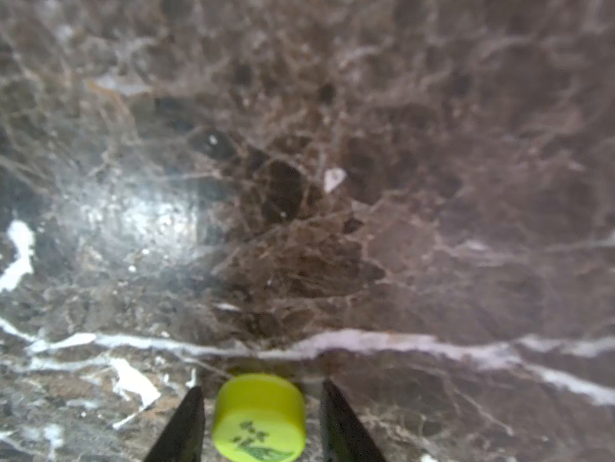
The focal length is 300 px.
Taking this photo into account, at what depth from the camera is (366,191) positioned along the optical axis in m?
0.067

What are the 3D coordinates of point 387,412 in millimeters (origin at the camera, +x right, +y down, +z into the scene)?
(26, 57, 103)

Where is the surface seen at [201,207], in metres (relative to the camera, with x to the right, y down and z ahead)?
(-0.025, -0.005, 0.066)

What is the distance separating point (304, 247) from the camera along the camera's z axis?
0.073 meters

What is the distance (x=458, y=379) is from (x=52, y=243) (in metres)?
0.121

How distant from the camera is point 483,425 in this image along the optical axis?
108 mm

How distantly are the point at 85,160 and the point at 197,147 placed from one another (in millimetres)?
26

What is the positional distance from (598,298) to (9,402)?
18.8cm

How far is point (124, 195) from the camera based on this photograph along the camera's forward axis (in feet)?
0.206

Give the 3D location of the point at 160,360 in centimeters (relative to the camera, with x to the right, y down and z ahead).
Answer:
(-4.7, 3.8, 8.7)

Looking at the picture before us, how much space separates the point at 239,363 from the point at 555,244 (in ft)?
0.281

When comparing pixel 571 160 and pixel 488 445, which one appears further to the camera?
pixel 488 445

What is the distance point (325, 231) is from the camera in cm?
7.1

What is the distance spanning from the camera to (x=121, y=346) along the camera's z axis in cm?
8.3

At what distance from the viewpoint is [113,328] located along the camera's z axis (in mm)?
80

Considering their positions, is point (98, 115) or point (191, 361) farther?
point (191, 361)

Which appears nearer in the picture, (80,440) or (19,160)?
(19,160)

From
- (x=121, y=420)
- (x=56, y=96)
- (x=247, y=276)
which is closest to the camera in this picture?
(x=56, y=96)

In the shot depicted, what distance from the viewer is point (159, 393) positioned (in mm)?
94

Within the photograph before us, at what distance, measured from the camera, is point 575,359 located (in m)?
0.095

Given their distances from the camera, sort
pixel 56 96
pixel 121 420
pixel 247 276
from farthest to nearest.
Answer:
pixel 121 420
pixel 247 276
pixel 56 96

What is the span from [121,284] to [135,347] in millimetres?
23

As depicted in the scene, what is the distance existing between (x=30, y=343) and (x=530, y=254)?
142mm
